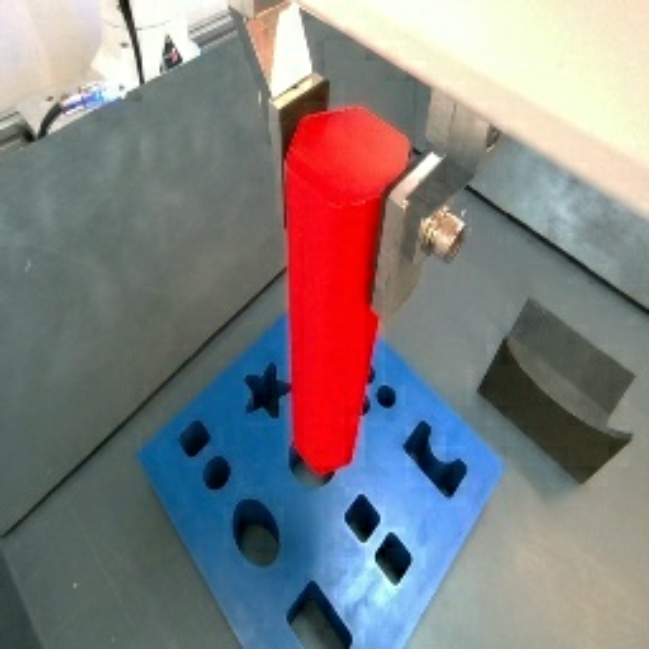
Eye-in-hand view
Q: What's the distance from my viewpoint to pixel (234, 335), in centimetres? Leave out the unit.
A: 45.9
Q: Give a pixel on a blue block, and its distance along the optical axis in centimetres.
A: (343, 495), 32.6cm
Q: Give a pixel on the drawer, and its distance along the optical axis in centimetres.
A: No drawer visible.
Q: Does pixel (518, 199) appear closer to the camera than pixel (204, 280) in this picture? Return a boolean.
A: False
